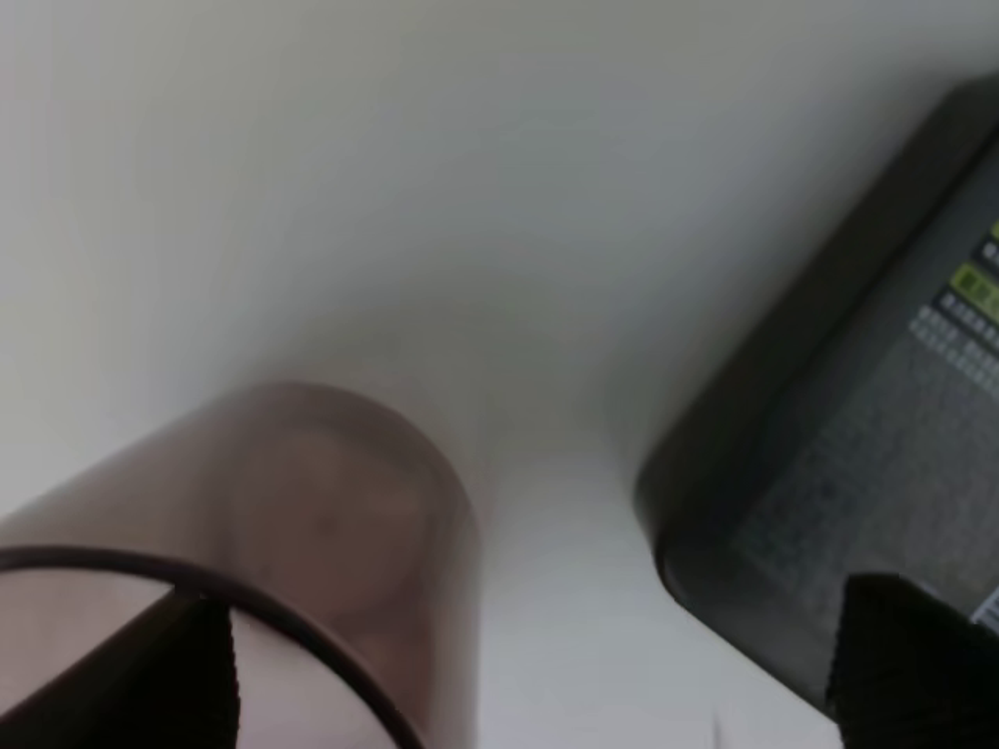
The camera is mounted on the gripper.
How far is the mauve cup from the end of the gripper fingers, in m?
Answer:
0.071 m in a straight line.
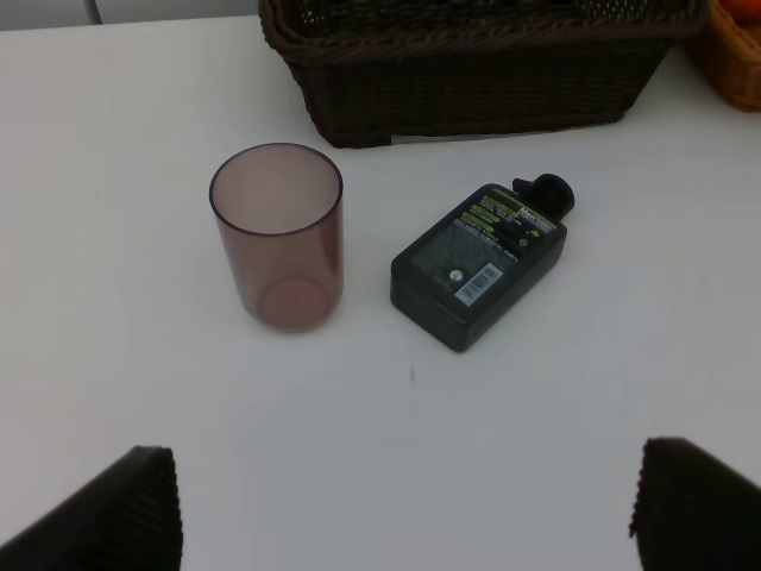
How far is the dark-brown basket at pixel x=384, y=68 from the end of the gripper fingers, in m?
Answer:
0.389 m in a straight line.
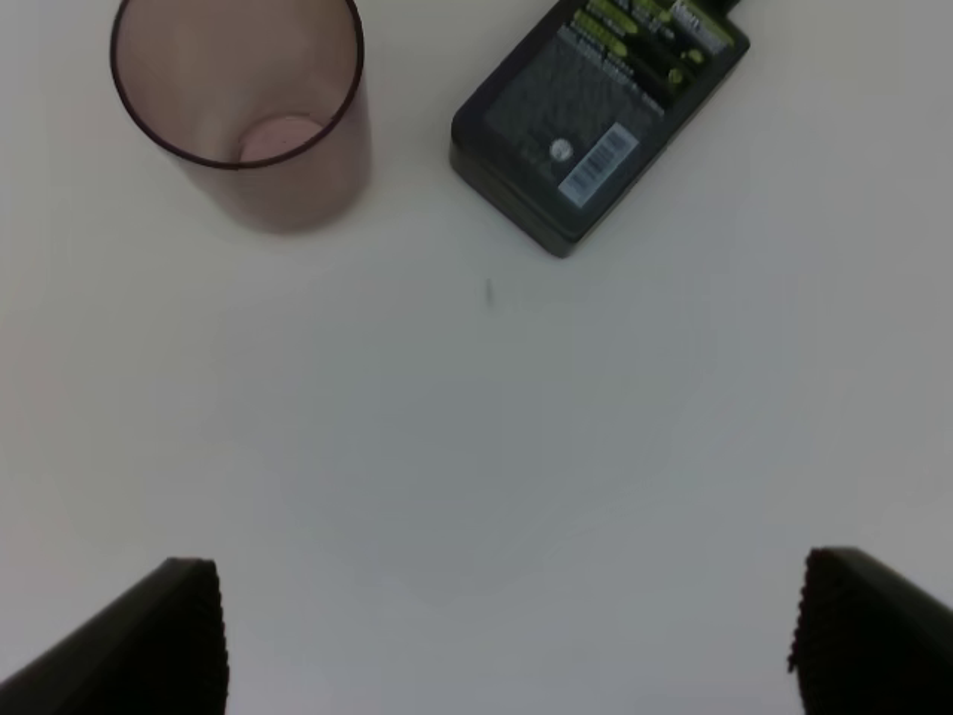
How far is the mauve cup from the end of the gripper fingers, in m?
Answer:
0.253 m in a straight line.
